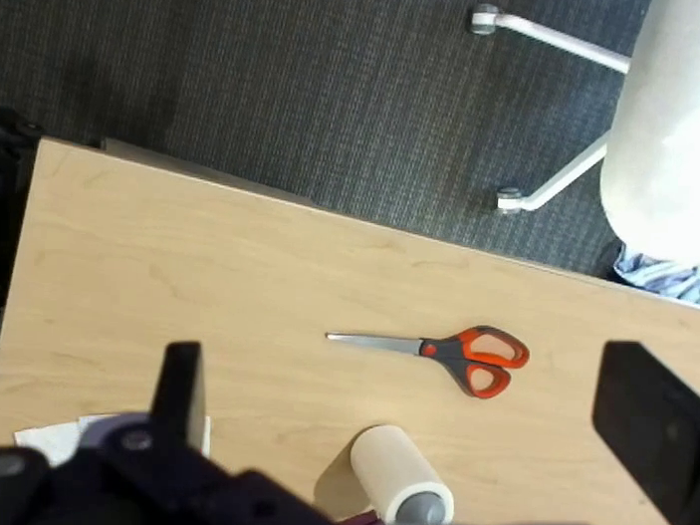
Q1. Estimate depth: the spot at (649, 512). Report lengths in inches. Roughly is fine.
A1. about 35 in

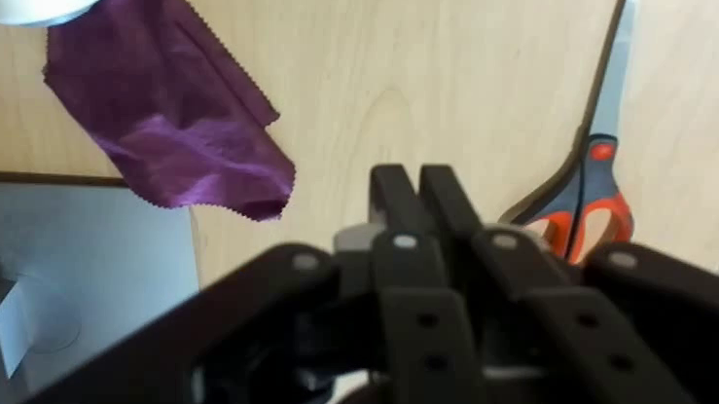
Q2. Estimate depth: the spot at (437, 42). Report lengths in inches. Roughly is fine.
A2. about 16 in

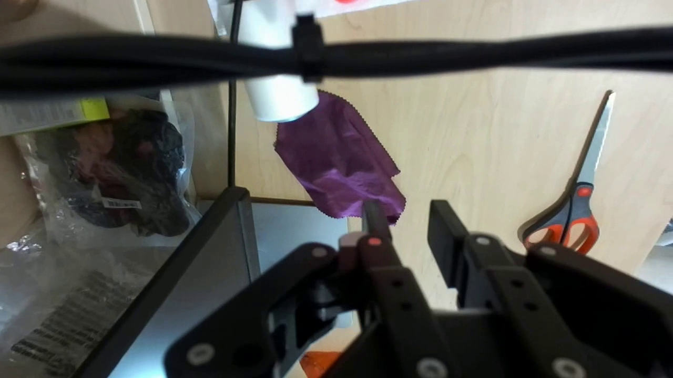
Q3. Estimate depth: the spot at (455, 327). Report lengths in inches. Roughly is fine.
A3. about 4 in

